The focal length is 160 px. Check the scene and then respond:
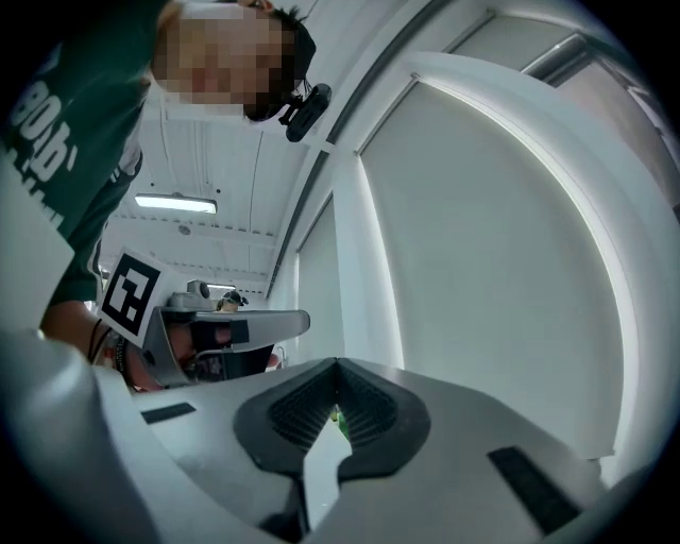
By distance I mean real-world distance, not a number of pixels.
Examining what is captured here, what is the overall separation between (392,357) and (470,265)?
462mm

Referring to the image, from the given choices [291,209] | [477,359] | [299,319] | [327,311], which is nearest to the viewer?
[299,319]

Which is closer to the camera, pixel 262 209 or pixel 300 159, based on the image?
pixel 300 159

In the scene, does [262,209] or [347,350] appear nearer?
[347,350]

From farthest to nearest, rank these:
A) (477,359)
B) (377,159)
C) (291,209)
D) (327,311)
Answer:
(291,209)
(327,311)
(377,159)
(477,359)

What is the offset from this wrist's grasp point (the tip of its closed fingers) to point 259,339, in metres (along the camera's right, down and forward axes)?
(-0.060, -0.001, 0.013)

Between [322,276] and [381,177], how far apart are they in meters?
0.929

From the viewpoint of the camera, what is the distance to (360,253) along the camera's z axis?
73.4 centimetres

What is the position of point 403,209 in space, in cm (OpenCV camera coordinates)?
(28.9, -31.1, 69.2)

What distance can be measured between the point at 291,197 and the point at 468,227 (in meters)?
1.656

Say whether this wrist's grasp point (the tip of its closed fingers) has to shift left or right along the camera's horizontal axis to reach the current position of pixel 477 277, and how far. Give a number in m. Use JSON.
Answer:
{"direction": "right", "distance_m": 0.416}

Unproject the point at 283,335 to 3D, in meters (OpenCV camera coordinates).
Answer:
(-0.052, 0.053, 0.136)

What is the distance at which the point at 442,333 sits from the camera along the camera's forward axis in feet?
1.591

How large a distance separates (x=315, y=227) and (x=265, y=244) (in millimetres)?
1042

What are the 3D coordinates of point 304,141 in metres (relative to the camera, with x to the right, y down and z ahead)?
(-0.297, -1.093, 1.065)

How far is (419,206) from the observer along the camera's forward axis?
612mm

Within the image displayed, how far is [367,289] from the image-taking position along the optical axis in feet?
2.218

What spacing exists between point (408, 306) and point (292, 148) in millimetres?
1637

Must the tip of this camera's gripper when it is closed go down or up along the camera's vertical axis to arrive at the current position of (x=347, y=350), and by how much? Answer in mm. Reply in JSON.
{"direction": "down", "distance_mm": 284}

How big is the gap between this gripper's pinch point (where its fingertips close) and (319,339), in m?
1.389

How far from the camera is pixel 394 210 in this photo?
0.745 metres

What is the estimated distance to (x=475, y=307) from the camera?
15.61 inches

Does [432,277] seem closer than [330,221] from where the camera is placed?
Yes

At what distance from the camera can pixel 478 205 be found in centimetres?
39.4

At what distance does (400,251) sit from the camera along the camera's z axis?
703 mm

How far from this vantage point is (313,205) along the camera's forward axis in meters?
1.593

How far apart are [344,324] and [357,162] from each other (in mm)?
1136
